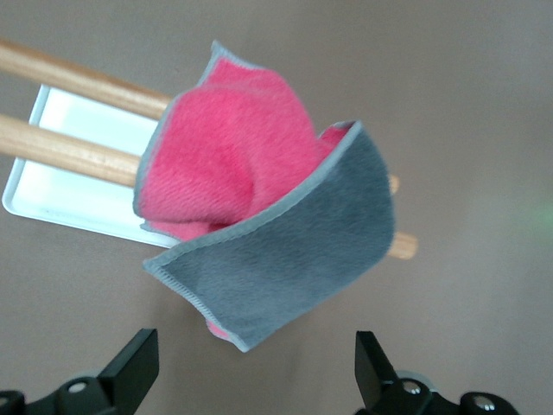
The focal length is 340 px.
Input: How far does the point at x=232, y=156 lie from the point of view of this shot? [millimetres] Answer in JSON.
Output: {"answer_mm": 153}
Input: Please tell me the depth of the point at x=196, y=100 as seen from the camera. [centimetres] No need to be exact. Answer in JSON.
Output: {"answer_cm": 17}
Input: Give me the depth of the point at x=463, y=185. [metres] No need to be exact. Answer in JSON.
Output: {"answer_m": 0.36}
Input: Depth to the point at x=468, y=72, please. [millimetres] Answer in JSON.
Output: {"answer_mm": 374}
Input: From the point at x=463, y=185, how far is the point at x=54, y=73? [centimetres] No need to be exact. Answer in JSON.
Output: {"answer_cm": 37}
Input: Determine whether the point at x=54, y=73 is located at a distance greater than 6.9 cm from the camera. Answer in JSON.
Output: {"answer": true}
